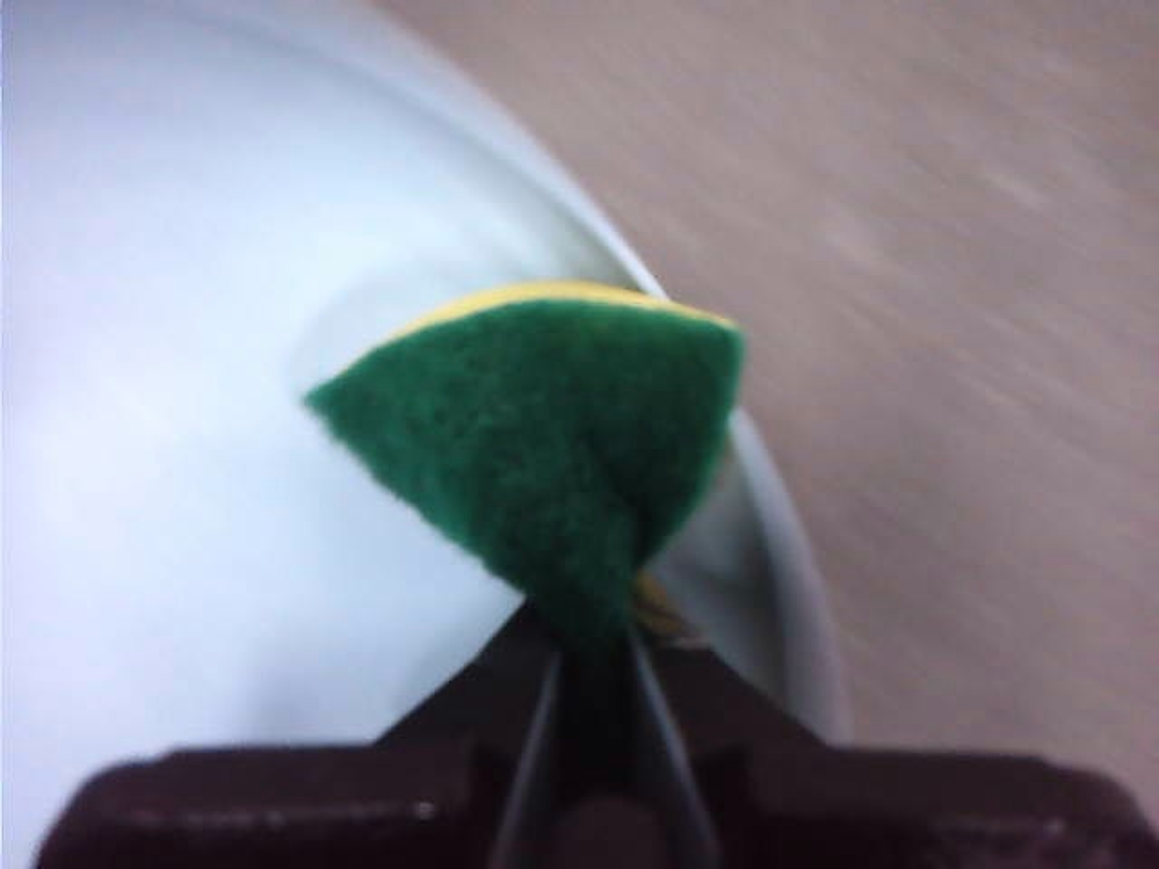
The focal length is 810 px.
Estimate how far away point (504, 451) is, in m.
0.10
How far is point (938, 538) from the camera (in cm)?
30.0
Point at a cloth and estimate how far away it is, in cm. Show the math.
Position in the image: (544, 444)
Edges: (447, 536), (644, 297)
Apparent size = √((644 − 447)² + (536 − 297)²) = 310 px
Physical size ≈ 4.3 cm
Depth = focal length × physical size / apparent size = 810 × 4.3 / 310 = 11.2 cm
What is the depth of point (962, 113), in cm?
37.9
